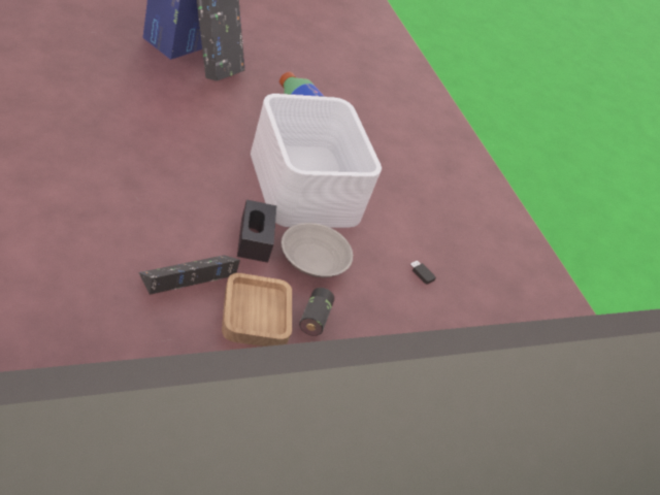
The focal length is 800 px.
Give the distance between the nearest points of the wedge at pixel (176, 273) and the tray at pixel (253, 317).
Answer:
1.1 centimeters
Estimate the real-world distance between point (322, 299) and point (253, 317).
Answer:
9.5 centimeters
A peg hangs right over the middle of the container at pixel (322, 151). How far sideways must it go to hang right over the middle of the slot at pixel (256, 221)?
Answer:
16.7 centimeters
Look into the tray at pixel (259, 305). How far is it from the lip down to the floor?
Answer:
1.3 centimeters
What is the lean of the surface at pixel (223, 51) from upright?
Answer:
22°
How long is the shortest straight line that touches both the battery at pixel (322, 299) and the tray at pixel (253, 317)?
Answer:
1.1 centimeters
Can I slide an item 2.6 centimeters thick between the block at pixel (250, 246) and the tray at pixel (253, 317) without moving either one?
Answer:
yes
